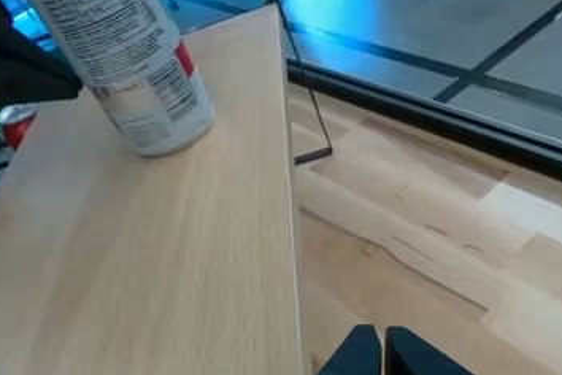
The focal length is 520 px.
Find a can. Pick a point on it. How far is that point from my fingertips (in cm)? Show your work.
Where the fingertips would meet: pixel (390, 350), depth: about 10.9 cm
Can: pixel (113, 29), depth: about 24.1 cm
Forward = object depth - fingertip depth = 24.1 - 10.9 = 13.2 cm
Right of the fingertips: about -11.7 cm
Down from the fingertips: about -12.8 cm
Total distance = sqrt(forward^2 + right^2 + down^2) = sqrt(13.2^2 + (-11.7)^2 + (-12.8)^2) = 21.8 cm
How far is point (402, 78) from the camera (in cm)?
208.8
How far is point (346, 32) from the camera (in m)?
2.497
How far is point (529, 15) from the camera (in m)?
2.140
